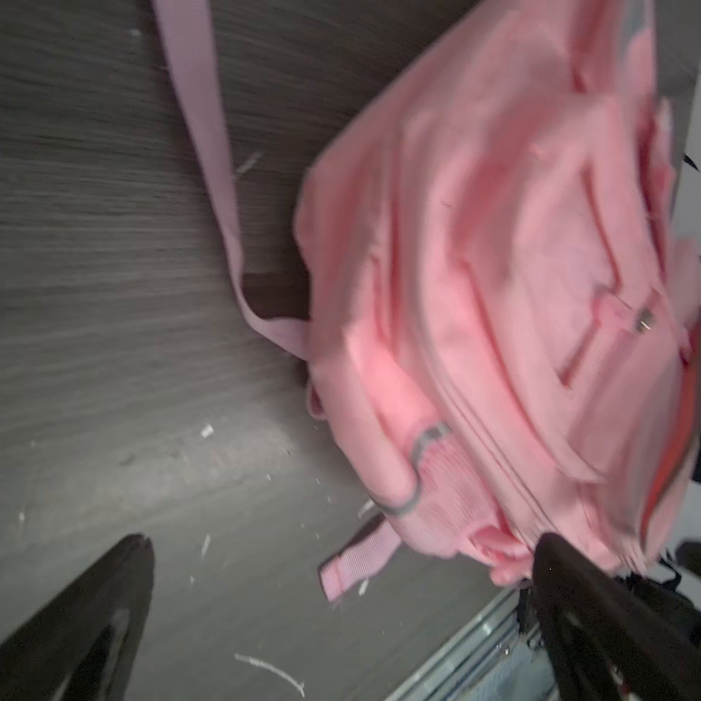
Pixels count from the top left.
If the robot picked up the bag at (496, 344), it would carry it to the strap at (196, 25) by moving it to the left in the frame.
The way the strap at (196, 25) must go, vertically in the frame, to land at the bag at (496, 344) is down.
